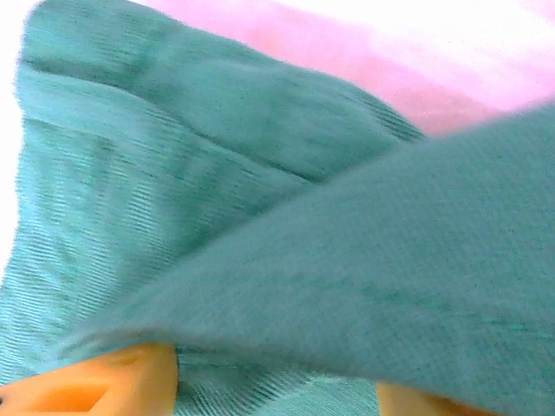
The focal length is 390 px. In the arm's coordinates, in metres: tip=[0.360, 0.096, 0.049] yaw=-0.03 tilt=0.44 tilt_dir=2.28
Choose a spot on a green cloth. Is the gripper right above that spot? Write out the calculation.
Green cloth: at (226, 204)
Going straight down, the gripper lands at: (277, 361)
Gap right in the picture ≈ -0.013 m
Gap up in the picture ≈ 0.037 m
Picture right, in the arm's axes = (cos(yaw), sin(yaw)) = (cos(-0.03), sin(-0.03)) = (1.000, -0.030)
Picture up, in the arm's axes = (-sin(yaw), cos(yaw)) = (0.030, 1.000)
Move = gap right × picture right + gap up × picture up = -0.013 × (1.000, -0.030) + 0.037 × (0.030, 1.000) = (-0.012, 0.037) m
Goal = tip + move = (0.360, 0.096) + (-0.012, 0.037) = (0.348, 0.133) m
Distance to move = √((-0.012)² + 0.037²) = 0.039 m
Lined up (within 0.02 m)? 0.039 ≥ 0.02, so no
